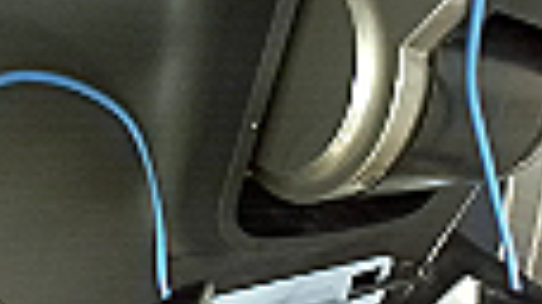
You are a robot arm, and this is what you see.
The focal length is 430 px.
**Ranking the surface at x=83, y=68 and the surface at x=111, y=258 by distance from the camera, which comes out farther? Format: JSON**
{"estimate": "surface at x=111, y=258"}

**Is it the surface at x=202, y=235 or the surface at x=16, y=230 that's closer to the camera? Format: JSON**
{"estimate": "surface at x=16, y=230"}

**Work out whether the surface at x=377, y=292 or the surface at x=35, y=159 is the more distant one. Format: JSON**
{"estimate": "surface at x=377, y=292"}

